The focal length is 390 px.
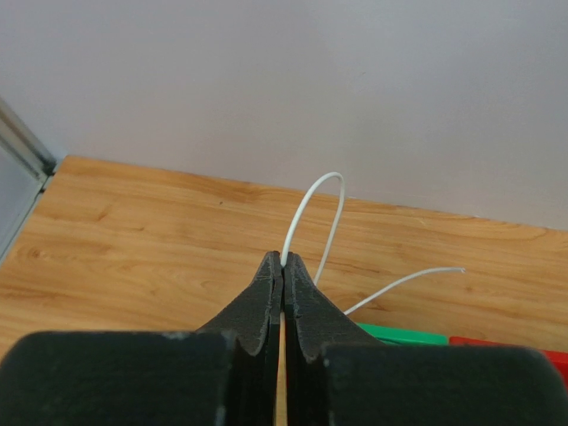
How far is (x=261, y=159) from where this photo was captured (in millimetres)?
465

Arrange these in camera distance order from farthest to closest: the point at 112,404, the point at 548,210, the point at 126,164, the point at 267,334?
the point at 126,164
the point at 548,210
the point at 267,334
the point at 112,404

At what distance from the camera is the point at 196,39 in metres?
0.333

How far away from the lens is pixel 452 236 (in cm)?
46.5

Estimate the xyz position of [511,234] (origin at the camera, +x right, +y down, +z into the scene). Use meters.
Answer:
(0.278, 0.026, 0.464)

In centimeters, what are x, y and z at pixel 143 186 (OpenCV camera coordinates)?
(-18.9, -3.5, 51.8)

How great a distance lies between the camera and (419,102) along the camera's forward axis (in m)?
0.342

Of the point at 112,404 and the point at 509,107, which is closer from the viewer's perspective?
the point at 112,404

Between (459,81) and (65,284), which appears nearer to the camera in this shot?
(459,81)

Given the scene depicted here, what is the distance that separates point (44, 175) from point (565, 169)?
2.156 feet

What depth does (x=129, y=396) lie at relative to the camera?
1.17 inches

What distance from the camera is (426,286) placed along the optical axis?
0.435 metres

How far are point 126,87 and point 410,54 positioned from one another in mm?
283

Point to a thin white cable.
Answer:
(307, 196)

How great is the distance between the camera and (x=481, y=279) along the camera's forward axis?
1.433 ft

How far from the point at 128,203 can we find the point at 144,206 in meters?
0.023

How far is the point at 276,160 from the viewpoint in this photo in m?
0.461

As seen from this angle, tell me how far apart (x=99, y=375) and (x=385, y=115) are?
0.366 meters
